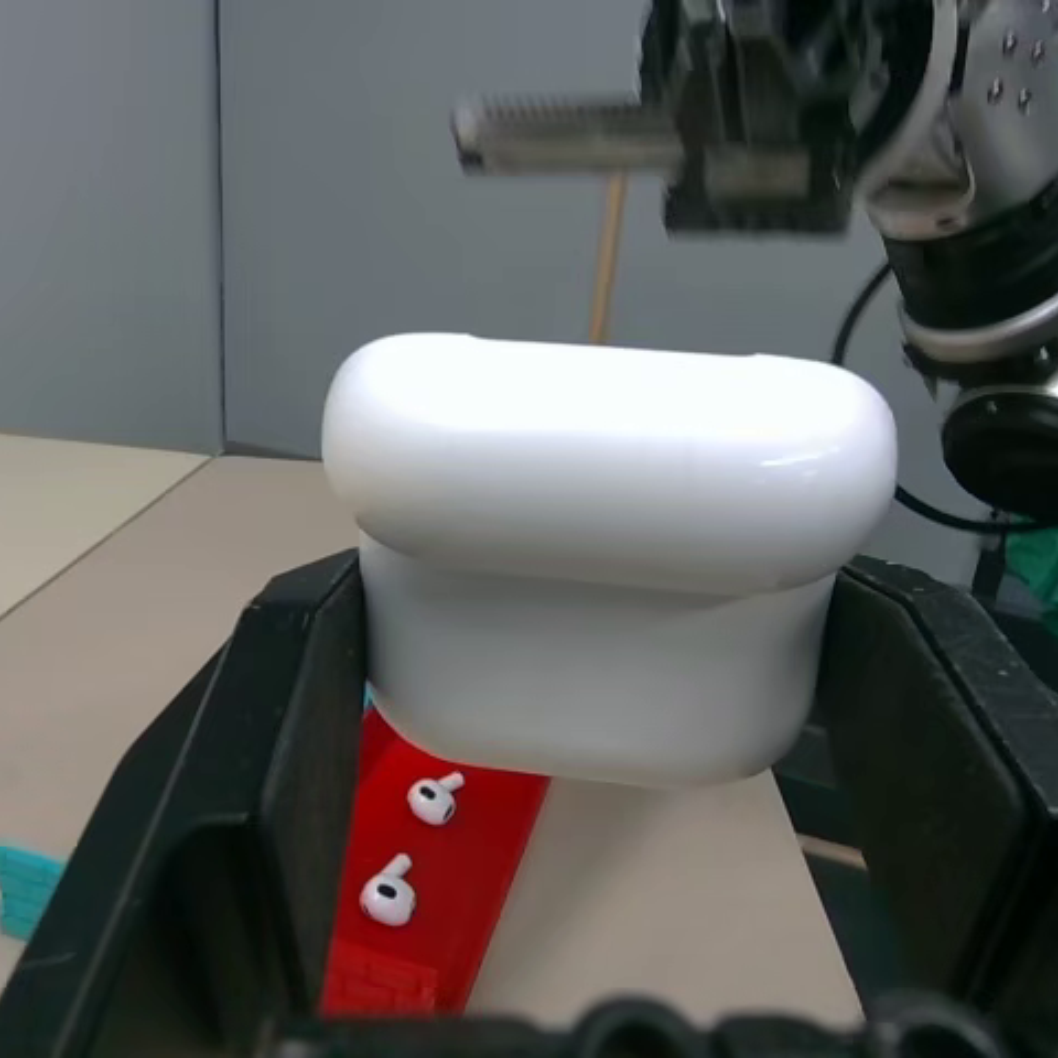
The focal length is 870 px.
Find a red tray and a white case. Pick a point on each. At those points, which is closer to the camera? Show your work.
Red tray: at (408, 981), depth: about 23.4 cm
White case: at (611, 534), depth: about 7.6 cm
Compare the depths: 7.6 < 23.4
Closer: white case
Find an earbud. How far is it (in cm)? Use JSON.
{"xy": [428, 799], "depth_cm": 32.1}
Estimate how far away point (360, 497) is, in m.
0.081
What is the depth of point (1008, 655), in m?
0.070
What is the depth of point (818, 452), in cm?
7.4
